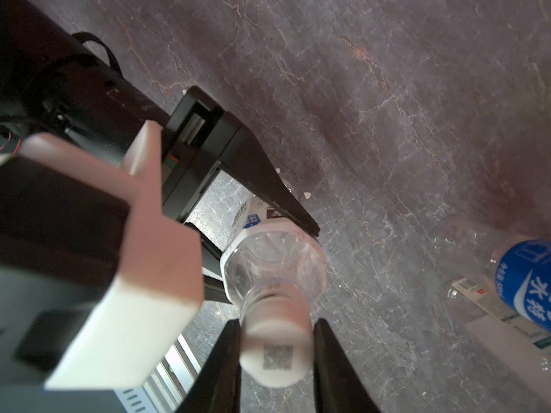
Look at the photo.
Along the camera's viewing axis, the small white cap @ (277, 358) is 8.6 centimetres out.
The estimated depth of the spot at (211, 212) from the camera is 30.4 centimetres.
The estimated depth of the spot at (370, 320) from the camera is 32.8 centimetres.
